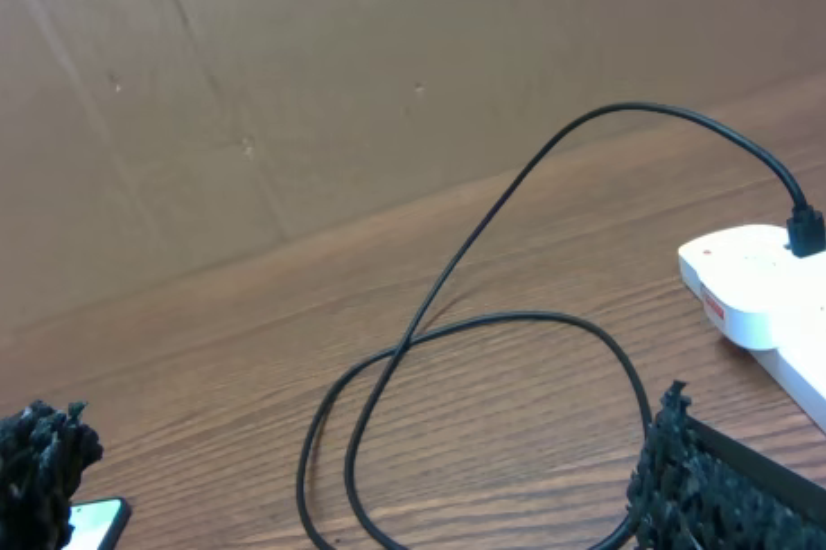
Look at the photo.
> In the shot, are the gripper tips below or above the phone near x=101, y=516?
Above
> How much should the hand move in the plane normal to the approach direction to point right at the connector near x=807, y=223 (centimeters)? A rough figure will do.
Right by 20 cm; down by 4 cm
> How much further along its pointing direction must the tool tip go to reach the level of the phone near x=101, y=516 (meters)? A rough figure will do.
About 0.18 m
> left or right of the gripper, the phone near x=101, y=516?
Left
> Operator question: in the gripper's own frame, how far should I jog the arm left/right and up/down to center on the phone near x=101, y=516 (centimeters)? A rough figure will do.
Left by 17 cm; down by 25 cm
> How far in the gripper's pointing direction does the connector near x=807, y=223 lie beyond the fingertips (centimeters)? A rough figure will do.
About 17 cm
